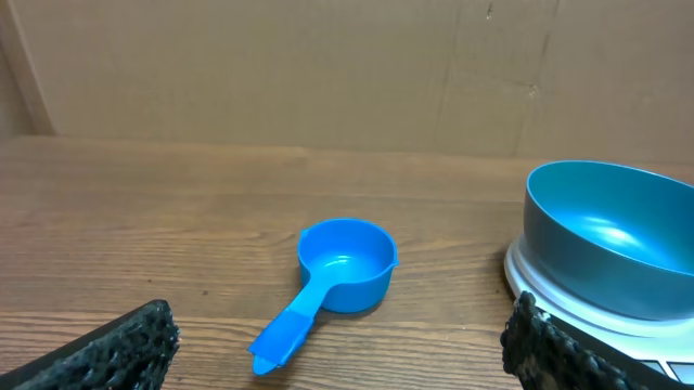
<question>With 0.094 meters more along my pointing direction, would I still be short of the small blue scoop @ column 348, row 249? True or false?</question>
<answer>true</answer>
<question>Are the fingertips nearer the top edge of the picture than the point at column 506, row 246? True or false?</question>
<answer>false</answer>
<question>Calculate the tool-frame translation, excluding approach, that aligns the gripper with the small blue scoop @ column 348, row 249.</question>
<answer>right by 0.001 meters, down by 0.131 meters</answer>
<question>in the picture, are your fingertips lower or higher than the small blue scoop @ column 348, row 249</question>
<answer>lower</answer>
